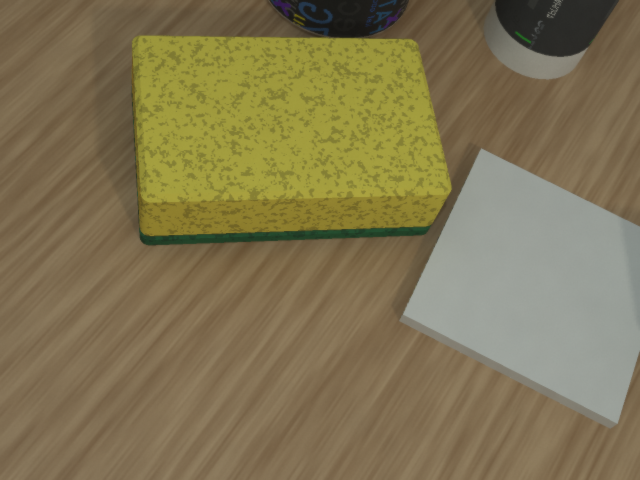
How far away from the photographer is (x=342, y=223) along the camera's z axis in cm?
33.2

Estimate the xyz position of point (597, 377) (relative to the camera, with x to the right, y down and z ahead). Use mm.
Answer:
(98, 48, 328)

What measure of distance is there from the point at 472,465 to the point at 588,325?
0.229ft

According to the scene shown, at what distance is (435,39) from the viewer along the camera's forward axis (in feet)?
1.31

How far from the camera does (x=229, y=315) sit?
0.32 m

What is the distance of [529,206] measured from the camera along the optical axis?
35.9 cm

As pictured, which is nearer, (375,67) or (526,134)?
(375,67)

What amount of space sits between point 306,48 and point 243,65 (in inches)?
1.00

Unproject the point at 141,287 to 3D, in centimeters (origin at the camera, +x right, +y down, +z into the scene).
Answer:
(-6.1, 1.6, 32.0)

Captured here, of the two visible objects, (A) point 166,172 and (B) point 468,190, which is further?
(B) point 468,190

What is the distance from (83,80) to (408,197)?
0.13 m

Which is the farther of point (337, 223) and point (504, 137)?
point (504, 137)

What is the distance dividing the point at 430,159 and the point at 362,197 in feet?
0.10

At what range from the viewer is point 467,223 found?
350mm

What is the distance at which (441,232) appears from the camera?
1.137ft

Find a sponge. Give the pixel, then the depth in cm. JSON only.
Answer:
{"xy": [283, 139], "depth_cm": 32.0}

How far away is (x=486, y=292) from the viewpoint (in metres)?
0.34

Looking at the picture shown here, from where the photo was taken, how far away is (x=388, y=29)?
1.303 feet
